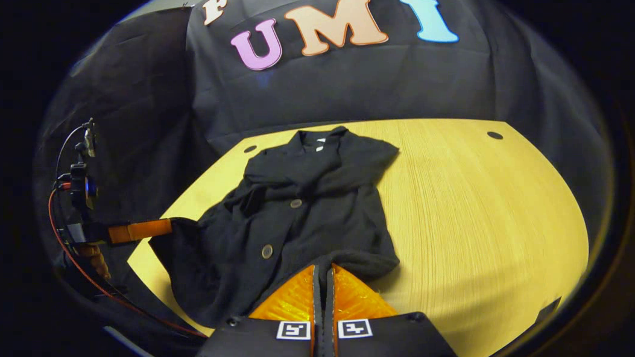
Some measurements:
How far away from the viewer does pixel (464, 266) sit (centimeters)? 17.4 centimetres
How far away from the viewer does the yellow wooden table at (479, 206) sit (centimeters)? 24.5 centimetres
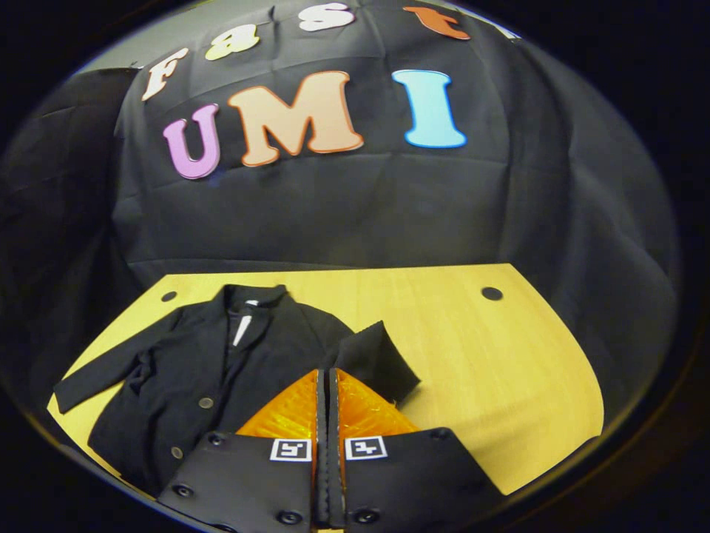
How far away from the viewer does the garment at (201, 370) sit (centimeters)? 31.0 centimetres
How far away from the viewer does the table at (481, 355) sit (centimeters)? 33.4 centimetres
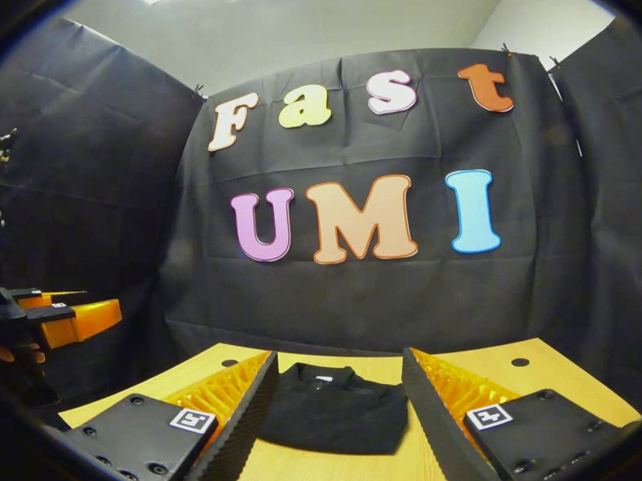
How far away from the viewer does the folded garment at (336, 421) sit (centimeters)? 41.7 centimetres
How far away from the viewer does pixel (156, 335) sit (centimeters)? 106.1 centimetres
